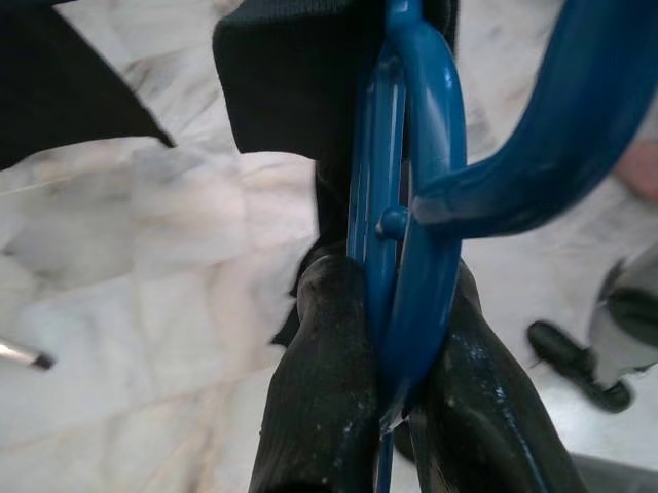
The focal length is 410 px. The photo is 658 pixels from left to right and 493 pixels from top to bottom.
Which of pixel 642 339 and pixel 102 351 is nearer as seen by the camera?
pixel 642 339

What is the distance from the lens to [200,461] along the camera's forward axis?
0.745 metres

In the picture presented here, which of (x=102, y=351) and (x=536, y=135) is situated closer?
(x=536, y=135)

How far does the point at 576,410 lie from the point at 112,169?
1.099 m

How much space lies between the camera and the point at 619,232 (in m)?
0.834

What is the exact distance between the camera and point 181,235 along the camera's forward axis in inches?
35.95

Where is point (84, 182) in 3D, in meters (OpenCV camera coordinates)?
(-0.592, -0.165, 0.984)

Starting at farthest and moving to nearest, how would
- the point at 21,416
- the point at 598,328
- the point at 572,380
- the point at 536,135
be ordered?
the point at 21,416 > the point at 572,380 > the point at 598,328 > the point at 536,135

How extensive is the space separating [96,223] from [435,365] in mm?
1037

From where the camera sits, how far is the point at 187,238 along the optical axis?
0.909 meters

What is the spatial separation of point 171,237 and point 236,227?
148 mm

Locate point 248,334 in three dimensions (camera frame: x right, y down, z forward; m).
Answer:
(-0.164, 0.168, 0.825)

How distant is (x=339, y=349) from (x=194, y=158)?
1.012m

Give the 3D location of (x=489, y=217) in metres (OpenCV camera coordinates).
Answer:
(0.025, -0.005, 0.063)

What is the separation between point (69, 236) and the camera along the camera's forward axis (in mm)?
928

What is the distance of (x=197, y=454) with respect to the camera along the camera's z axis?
2.460ft

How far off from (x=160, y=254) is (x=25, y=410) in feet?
1.295

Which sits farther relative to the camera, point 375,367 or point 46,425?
point 46,425

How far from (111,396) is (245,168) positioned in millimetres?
556

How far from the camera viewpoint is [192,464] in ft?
2.443

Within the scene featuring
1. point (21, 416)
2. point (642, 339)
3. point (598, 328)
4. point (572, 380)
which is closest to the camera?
point (642, 339)

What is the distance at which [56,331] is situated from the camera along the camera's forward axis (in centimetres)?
85.1

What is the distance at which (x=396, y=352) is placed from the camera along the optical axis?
6.4 cm
